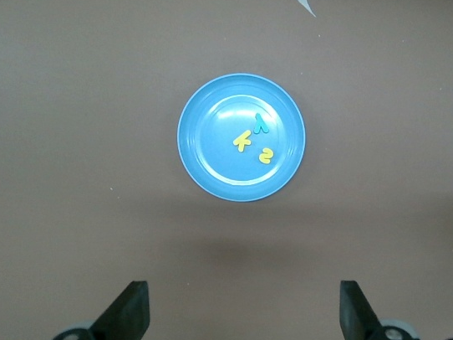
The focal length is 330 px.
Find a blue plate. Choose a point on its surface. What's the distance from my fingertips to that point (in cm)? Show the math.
Where the fingertips would meet: at (245, 288), depth ≈ 16.4 cm
Blue plate: at (241, 136), depth ≈ 51.9 cm
Forward = object depth - fingertip depth = 51.9 - 16.4 = 35.5 cm
Right of the fingertips ≈ -2.8 cm
Down from the fingertips ≈ -10.9 cm
Total distance = √(forward² + right² + down²) = √(35.5² + (-2.8)² + (-10.9)²) = 37.2 cm
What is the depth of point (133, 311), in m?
0.132
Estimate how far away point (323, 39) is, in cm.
51.8
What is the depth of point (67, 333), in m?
0.104
